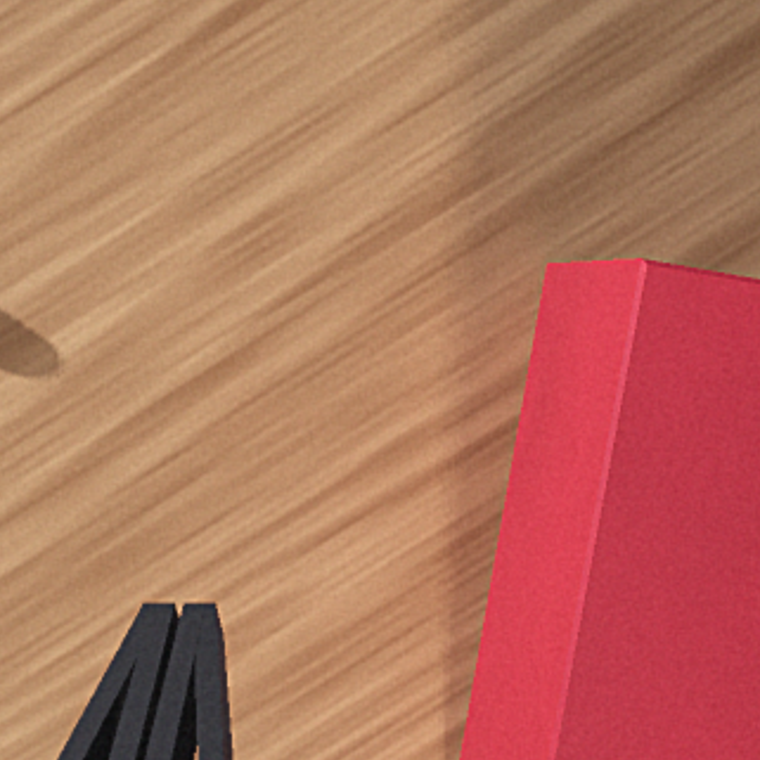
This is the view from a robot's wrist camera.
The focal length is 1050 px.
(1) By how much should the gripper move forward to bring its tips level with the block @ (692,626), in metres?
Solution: roughly 0.037 metres
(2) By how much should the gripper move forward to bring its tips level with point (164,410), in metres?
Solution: roughly 0.110 metres
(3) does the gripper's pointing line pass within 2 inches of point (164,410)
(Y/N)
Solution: N
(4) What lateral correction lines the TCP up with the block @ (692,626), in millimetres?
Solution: 68 millimetres to the right
